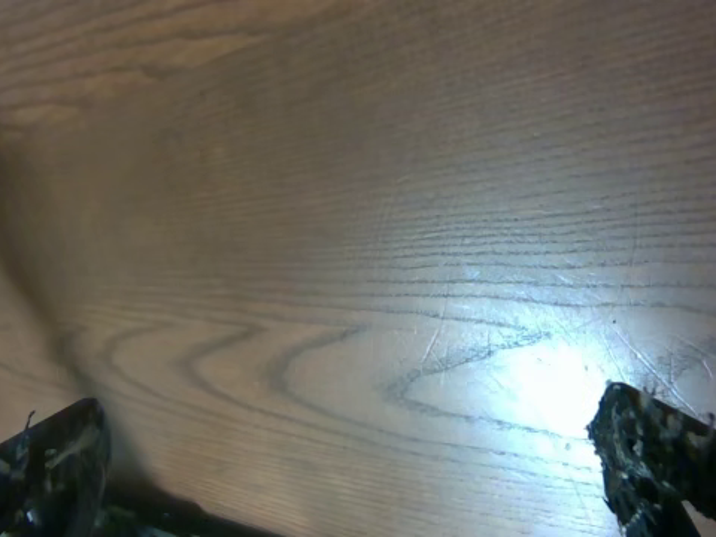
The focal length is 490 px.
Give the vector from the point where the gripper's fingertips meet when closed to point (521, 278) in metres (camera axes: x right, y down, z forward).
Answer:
(0.087, -0.029, 0.155)

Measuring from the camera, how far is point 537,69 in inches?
8.50

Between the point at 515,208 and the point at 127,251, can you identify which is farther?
the point at 127,251

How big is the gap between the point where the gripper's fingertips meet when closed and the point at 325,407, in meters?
0.257

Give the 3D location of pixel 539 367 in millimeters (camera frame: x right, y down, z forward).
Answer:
(96, 53, 260)

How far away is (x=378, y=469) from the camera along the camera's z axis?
13.35 inches

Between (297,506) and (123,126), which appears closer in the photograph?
(123,126)

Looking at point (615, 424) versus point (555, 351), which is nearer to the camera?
point (615, 424)

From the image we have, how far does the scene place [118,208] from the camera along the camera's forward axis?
37.7 centimetres

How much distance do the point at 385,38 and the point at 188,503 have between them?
458mm

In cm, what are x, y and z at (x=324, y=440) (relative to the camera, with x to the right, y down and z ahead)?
(-2.5, 12.6, 35.4)

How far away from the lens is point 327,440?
353 mm

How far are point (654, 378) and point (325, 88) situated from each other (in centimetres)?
22.1

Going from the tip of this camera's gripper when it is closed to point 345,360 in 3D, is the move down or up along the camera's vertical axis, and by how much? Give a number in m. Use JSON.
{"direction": "down", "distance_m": 0.026}

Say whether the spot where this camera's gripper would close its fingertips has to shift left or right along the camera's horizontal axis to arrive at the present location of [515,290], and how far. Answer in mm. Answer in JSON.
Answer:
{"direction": "right", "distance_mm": 85}

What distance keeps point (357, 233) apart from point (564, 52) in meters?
0.137

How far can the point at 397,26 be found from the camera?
237 millimetres

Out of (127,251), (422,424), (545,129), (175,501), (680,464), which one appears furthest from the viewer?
(175,501)

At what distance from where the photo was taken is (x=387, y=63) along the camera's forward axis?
245 mm

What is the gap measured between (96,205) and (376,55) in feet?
0.893

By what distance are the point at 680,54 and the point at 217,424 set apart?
1.291 feet

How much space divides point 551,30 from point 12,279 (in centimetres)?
54.1

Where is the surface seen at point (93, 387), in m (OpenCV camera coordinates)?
(-0.273, 0.122, 0.487)

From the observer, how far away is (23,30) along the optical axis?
36.3 centimetres

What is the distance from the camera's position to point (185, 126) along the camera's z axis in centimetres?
31.8

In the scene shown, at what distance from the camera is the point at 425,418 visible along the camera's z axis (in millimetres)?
305

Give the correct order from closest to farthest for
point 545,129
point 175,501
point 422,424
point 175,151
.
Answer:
1. point 545,129
2. point 422,424
3. point 175,151
4. point 175,501
